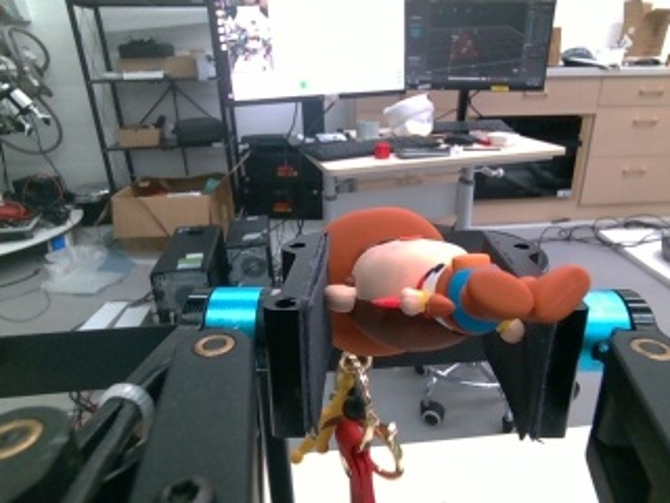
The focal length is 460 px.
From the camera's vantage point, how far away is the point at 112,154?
9.352 ft

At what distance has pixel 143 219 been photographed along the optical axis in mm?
2282

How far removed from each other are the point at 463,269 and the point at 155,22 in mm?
3096

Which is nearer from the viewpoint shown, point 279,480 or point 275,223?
point 279,480

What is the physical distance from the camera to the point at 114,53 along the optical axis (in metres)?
2.720

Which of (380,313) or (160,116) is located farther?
(160,116)

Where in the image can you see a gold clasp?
(394, 439)

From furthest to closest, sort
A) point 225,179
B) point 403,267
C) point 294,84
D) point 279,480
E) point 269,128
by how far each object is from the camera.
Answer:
point 269,128 > point 225,179 > point 294,84 > point 279,480 > point 403,267

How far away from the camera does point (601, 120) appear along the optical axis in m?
2.350

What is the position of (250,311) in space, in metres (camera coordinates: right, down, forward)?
(-0.016, 0.011, 0.086)

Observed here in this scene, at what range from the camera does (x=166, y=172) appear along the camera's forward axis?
117.55 inches

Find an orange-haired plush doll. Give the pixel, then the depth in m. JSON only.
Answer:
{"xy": [432, 288], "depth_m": 0.090}

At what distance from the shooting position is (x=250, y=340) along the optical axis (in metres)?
0.074

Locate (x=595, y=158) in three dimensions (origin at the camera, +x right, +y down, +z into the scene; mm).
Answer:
(1449, -518, 2432)

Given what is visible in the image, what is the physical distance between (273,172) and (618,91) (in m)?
1.921

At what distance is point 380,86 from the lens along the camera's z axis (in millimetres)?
1525

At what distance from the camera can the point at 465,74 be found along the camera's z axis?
1.613 metres

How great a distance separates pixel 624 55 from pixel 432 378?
2323 millimetres

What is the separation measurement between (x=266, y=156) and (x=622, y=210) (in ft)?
6.879
